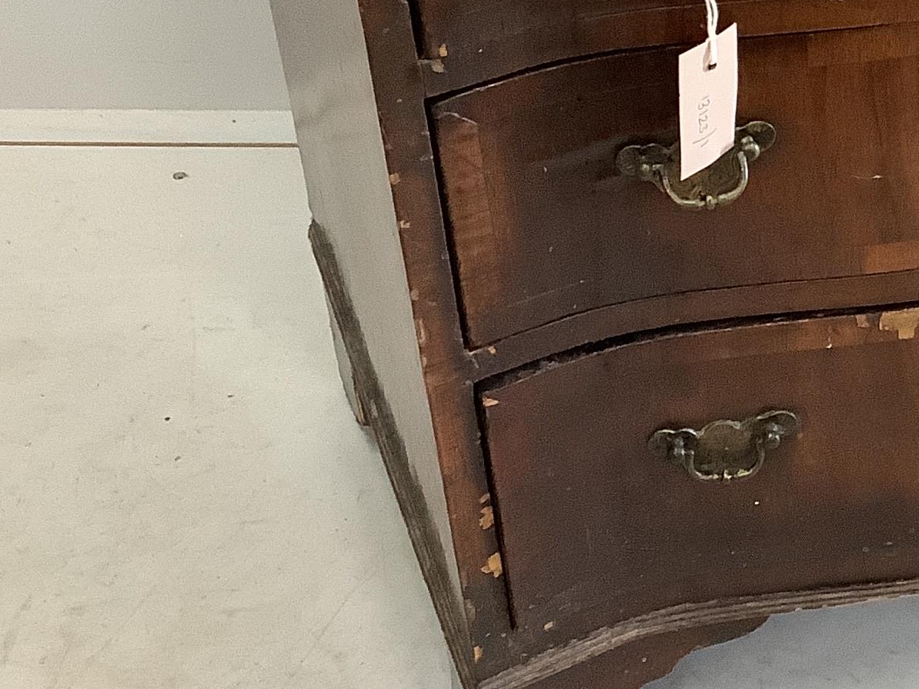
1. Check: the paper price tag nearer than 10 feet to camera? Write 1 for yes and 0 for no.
1
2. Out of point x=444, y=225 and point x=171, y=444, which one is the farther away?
Point x=171, y=444
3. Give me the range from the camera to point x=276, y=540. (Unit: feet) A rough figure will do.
6 feet
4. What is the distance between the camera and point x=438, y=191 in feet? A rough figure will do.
5 feet
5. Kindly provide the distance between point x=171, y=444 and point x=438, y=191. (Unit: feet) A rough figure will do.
2 feet
